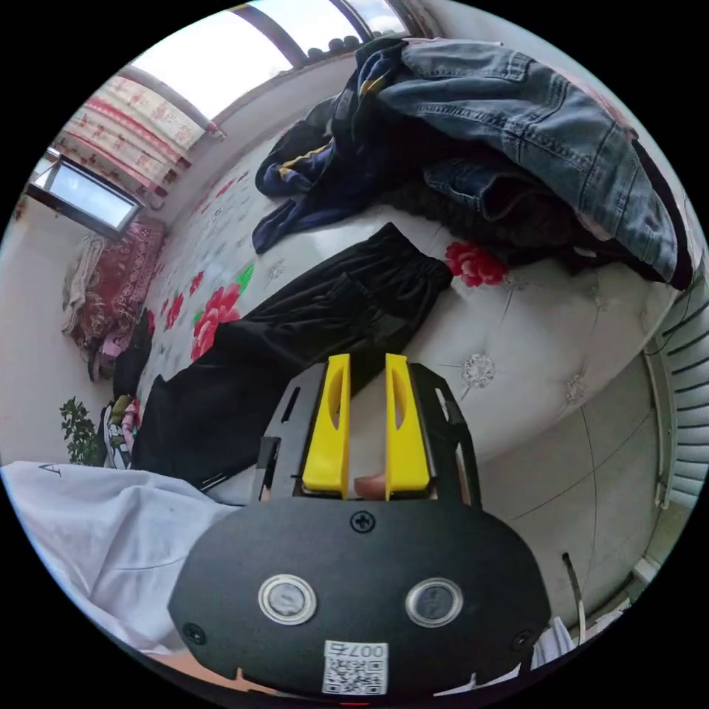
Say whether the spot at pixel (214, 313) sits closer to the lens than the spot at pixel (467, 241) does.
nope
Say whether the spot at pixel (354, 188) sits closer to the lens than the spot at pixel (502, 302) does.
nope
Say whether the spot at pixel (396, 190) sits closer to the lens than the spot at pixel (376, 518) does.
nope
Not the pixel distance, the real one: how far is the spot at pixel (508, 437) from the spot at pixel (396, 190), in meters? Leave out the unit.
0.367
In this picture, how far from the camera is the spot at pixel (508, 437), in meters? Leave out the unit.
0.165
Q: distance between the spot at pixel (214, 313) and the spot at pixel (376, 518), in meters? Leave out the unit.
0.518
